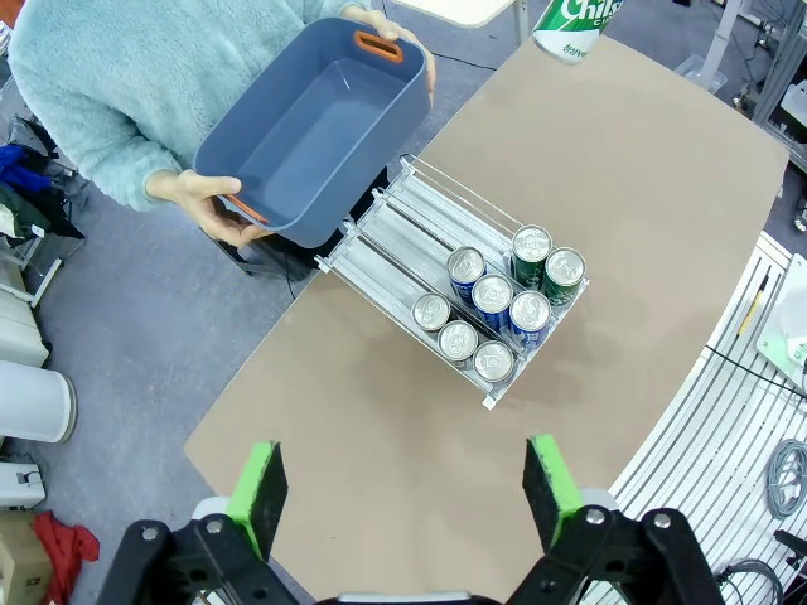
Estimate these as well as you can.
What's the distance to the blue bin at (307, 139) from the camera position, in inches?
24.7 inches
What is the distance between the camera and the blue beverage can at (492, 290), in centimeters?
56.2 centimeters
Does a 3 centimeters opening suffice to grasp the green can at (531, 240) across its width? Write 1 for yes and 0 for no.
0
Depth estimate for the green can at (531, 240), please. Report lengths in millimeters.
568 millimeters
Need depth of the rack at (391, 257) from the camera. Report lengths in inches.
29.8 inches
